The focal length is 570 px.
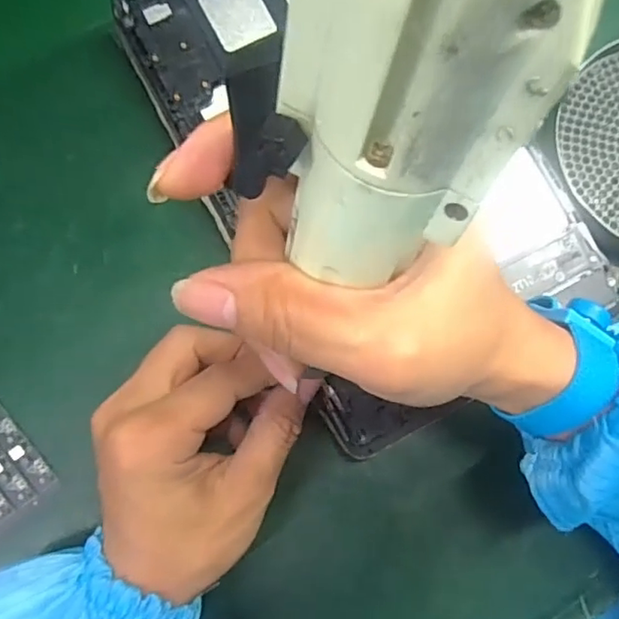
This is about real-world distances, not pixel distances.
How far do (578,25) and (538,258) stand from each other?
0.678 feet

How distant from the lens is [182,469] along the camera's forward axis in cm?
21.3

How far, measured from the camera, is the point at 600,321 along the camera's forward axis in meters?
0.198

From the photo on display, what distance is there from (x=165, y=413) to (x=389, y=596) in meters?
0.152

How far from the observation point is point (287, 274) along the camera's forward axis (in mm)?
143

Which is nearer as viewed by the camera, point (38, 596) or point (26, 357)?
point (38, 596)

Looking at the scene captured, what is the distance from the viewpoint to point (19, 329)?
0.973ft

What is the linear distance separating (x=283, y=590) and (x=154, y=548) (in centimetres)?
8.7

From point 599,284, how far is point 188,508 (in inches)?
8.23

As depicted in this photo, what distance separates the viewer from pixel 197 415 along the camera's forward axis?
0.214 metres

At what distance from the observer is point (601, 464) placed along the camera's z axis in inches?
7.02

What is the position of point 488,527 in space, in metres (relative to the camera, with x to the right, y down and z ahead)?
(0.091, 0.111, 0.271)

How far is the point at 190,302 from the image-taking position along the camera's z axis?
14.8 centimetres

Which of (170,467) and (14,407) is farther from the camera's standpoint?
(14,407)

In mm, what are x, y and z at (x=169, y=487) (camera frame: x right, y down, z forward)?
(-50, 66, 210)

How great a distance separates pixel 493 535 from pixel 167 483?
0.539 feet

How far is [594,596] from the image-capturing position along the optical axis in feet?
0.865

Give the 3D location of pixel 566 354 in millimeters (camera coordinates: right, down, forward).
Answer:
(86, 16, 181)

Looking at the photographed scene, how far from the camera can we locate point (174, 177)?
0.143 m

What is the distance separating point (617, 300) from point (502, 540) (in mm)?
132

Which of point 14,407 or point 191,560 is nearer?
point 191,560
